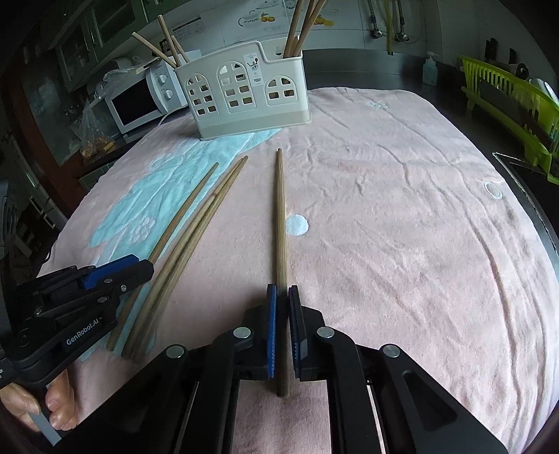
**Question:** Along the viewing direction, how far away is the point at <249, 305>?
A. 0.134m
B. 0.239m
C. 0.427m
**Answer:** A.

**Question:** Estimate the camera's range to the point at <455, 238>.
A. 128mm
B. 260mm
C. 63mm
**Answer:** A.

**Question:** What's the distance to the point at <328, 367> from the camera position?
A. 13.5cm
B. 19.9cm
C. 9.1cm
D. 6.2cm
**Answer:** D.

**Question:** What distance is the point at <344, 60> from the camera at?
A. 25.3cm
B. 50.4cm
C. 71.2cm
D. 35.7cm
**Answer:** C.

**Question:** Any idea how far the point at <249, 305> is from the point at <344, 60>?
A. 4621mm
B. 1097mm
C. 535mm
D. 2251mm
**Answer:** B.

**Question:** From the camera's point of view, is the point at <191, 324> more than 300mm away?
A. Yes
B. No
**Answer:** B.

